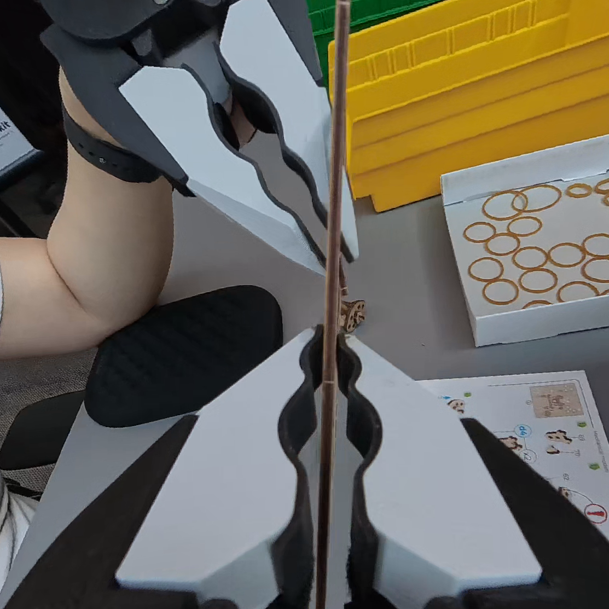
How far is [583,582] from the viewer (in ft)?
0.18

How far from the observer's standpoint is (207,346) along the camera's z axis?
386mm

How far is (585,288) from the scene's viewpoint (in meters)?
0.32

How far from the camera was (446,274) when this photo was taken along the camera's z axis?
38.2 centimetres

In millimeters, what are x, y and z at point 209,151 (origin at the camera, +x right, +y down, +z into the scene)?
(-34, -54, 179)

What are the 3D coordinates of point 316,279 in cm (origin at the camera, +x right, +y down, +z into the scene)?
(1.5, -1.9, 43.2)

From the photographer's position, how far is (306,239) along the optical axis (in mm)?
178

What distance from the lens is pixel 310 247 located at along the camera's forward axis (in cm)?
17.8

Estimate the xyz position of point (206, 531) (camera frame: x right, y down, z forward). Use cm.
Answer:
(-1.6, 3.7, 6.8)

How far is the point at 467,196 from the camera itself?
437 millimetres

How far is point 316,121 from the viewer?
17.8 centimetres

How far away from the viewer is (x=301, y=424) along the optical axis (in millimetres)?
100
